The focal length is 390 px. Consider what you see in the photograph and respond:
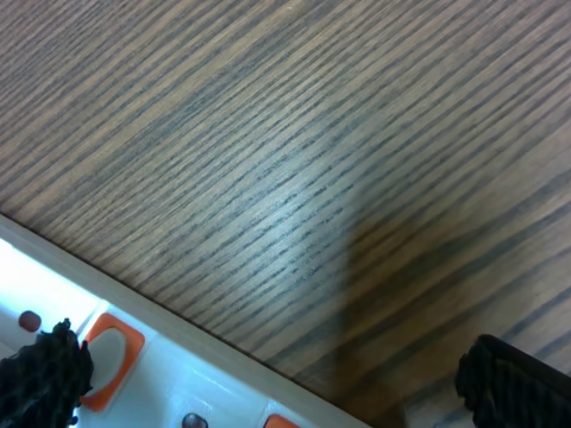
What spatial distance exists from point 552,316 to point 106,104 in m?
0.15

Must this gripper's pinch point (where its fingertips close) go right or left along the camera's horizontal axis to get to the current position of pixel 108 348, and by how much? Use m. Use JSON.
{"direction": "left", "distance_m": 0.047}

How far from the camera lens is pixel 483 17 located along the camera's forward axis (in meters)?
0.11

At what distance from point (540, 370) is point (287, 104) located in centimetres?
9.4

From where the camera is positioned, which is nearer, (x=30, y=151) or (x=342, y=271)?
(x=342, y=271)

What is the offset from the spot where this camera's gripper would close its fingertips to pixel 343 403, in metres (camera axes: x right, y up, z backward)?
(0.017, -0.021, -0.018)

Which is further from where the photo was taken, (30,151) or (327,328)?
(30,151)

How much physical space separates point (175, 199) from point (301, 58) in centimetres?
6.0

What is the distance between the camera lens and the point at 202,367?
0.10 m

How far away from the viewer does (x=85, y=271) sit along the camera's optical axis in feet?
0.40

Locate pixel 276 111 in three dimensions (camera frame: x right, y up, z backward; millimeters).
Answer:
(-3, 32, -121)

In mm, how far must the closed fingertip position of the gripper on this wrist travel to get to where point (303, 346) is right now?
22

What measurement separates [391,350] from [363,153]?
58 millimetres

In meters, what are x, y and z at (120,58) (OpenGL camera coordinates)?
(-0.057, 0.054, -0.132)

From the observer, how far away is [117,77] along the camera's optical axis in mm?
132

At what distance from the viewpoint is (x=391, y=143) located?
11.5cm

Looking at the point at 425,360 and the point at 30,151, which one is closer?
the point at 425,360

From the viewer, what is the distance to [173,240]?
0.12m

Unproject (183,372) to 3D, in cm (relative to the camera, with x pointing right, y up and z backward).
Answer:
(-2.7, -4.1, -10.1)

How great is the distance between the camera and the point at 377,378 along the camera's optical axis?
112 mm

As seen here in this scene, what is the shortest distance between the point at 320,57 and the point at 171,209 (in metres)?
0.07

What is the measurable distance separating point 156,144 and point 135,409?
7.9cm

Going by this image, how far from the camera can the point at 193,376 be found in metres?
0.10

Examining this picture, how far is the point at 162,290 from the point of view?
0.12 metres

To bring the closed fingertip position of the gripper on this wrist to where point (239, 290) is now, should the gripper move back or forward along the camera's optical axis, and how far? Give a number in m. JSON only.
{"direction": "forward", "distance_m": 0.025}
